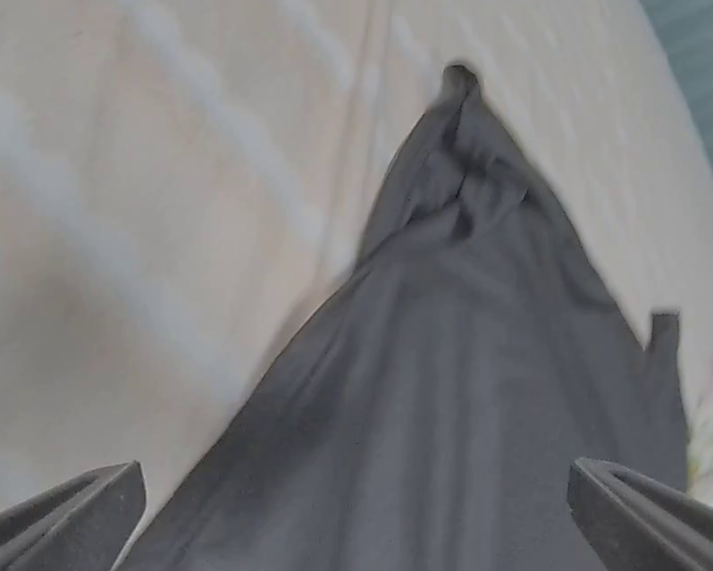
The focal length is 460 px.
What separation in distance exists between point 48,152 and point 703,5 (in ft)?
5.667

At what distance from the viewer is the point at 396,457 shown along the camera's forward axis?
0.211 m

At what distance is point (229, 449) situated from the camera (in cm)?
16.2

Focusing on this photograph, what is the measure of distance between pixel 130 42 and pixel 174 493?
0.169 meters

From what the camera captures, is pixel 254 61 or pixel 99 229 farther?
pixel 254 61

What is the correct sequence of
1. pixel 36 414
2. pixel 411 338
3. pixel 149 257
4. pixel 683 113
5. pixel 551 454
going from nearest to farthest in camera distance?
1. pixel 36 414
2. pixel 149 257
3. pixel 411 338
4. pixel 551 454
5. pixel 683 113

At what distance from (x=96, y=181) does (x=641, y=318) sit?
20.62 inches

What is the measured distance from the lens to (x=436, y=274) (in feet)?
0.791

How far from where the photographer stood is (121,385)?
14.3 centimetres

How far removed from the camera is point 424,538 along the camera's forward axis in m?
0.217

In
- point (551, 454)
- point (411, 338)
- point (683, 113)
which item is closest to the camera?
point (411, 338)

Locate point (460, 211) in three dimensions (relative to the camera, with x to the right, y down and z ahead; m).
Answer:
(0.060, -0.042, 0.260)

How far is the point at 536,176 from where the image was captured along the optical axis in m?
0.307

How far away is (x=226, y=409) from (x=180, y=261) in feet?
0.187

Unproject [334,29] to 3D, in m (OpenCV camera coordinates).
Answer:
(-0.012, -0.138, 0.228)

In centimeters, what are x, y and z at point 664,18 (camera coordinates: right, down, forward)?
(100.0, -84.0, 118.1)

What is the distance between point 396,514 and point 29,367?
0.541 ft

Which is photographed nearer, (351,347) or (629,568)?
(629,568)

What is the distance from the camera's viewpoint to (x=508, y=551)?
0.259 m

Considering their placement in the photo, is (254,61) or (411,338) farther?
(411,338)

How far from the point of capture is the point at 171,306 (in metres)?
0.158

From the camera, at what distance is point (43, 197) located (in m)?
0.132

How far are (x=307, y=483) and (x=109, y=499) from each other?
0.108 meters
